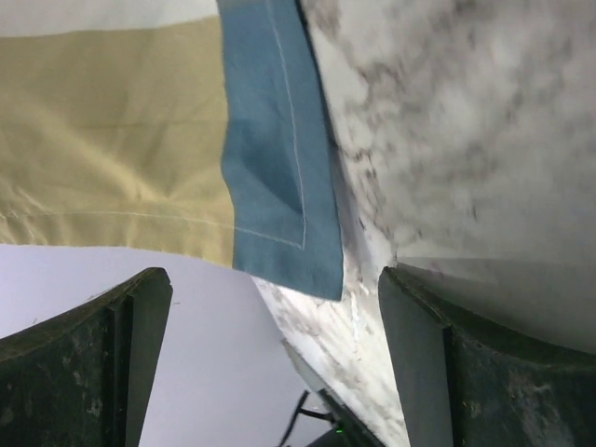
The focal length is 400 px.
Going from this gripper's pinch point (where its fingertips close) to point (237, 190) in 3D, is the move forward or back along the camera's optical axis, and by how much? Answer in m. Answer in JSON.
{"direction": "forward", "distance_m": 0.027}

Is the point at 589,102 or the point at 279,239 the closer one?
the point at 589,102

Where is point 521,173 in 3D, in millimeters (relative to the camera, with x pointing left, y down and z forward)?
(-44, -10, 80)

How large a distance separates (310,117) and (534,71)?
0.077 m

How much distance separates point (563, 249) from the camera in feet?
0.259

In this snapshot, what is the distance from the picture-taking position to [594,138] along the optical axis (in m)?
0.064

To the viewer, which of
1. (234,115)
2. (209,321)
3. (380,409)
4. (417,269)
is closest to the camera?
(417,269)

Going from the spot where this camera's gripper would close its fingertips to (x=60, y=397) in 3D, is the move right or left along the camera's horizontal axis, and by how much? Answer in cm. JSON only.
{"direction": "left", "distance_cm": 3.8}

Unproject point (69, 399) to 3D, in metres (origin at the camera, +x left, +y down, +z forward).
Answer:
(0.047, 0.036, 0.081)

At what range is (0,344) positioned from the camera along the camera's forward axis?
0.264 ft

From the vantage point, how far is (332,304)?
25.5 cm

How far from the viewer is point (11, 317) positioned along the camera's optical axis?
24.68 inches

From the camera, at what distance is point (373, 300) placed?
0.186 meters

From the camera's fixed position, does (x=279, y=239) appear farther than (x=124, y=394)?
Yes

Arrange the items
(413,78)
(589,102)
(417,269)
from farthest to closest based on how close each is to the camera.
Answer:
(417,269) → (413,78) → (589,102)

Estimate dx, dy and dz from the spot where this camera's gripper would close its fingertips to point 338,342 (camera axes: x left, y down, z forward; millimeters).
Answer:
(-39, 68, 149)

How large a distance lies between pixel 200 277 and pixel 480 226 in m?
0.647

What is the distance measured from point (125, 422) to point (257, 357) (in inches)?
25.43

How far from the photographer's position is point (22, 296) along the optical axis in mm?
631

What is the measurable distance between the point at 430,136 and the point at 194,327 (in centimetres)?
66.7

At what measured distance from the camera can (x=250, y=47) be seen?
0.463 ft

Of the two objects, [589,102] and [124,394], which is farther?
[124,394]

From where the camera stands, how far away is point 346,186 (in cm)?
15.2

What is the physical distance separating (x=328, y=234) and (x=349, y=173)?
25mm

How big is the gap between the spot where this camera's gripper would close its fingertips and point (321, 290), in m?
0.032

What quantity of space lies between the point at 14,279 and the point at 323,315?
0.581m

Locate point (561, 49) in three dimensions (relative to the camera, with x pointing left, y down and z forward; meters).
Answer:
(-0.040, -0.026, 0.062)
